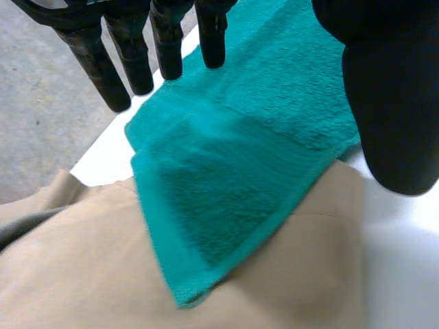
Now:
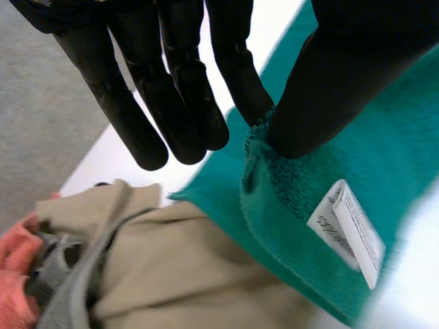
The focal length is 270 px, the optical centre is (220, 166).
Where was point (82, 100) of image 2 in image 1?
[74, 101]
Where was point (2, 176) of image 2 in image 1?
out of view
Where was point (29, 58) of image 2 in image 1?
[15, 52]
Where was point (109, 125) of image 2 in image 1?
[104, 131]
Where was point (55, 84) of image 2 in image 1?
[43, 82]
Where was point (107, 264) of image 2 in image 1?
out of view
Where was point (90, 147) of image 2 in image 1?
[82, 154]
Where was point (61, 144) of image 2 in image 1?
[48, 149]
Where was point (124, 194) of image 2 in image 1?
[67, 190]
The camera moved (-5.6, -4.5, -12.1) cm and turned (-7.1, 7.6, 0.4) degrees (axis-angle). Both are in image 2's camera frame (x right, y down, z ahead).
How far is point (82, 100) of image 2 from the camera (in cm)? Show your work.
Match in image 1: (74, 101)
Lens distortion: small
Without the rotation = (74, 101) rotated by (7.1, -7.6, -0.4) degrees = (16, 58)
Parallax in x = 16 - 82 = -66 px
Pixels from centre = 16 - 220 = -204 px
Depth = (focal length · move right - pixels from centre · move ahead) / parallax = (270 · (-5.6) - (-204) · (-12.1)) / (-66) = (-1512 - 2468.4) / (-66) = -3980.4 / (-66) = 60.3 cm
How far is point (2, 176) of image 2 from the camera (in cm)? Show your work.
Match in image 1: out of view, so can't triangulate
Depth by eye ≈ 53.4 cm
